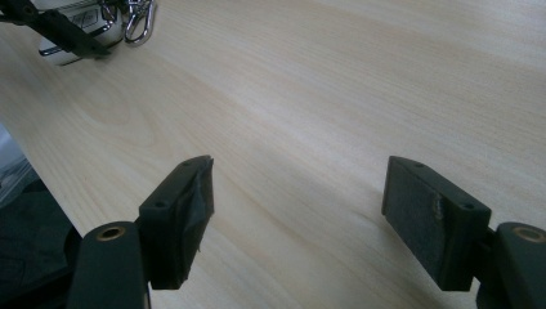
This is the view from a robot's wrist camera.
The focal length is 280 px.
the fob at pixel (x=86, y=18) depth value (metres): 0.209
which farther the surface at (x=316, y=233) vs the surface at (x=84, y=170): surface at (x=84, y=170)
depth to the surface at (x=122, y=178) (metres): 0.166
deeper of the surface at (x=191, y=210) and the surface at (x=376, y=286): surface at (x=376, y=286)
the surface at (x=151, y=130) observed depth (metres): 0.173
